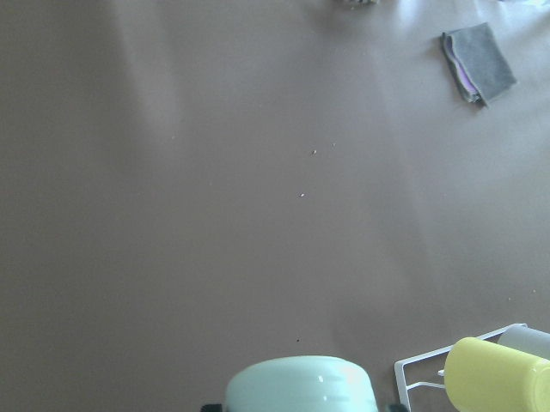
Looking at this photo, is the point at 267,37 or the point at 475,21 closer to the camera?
the point at 267,37

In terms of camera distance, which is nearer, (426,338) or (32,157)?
(32,157)

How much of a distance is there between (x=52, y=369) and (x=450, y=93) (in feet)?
2.075

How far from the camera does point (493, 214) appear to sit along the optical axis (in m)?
0.601

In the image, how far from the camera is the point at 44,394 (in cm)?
33.6

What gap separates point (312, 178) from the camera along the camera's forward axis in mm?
491

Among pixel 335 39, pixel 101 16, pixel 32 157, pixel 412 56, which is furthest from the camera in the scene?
pixel 412 56

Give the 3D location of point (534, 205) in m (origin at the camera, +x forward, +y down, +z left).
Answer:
(0.642, -0.004, -0.417)

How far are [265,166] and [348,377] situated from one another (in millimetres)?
349

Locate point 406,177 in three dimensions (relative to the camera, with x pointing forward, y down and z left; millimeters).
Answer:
(551, -43, -181)

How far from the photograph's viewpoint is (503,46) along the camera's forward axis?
70.8 centimetres

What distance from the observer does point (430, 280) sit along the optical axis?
0.524 metres

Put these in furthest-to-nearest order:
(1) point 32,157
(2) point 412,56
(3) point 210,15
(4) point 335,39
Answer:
(2) point 412,56 → (4) point 335,39 → (3) point 210,15 → (1) point 32,157

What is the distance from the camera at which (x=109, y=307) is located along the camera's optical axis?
0.371 meters

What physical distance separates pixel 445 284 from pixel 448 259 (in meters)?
0.035

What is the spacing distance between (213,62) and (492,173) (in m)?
0.453

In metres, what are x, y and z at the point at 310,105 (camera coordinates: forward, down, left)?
(0.515, -0.133, -0.045)

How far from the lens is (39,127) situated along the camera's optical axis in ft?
1.260

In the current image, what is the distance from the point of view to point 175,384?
0.377m

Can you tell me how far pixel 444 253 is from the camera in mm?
545

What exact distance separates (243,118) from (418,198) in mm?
263

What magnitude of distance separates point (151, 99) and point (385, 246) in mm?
330
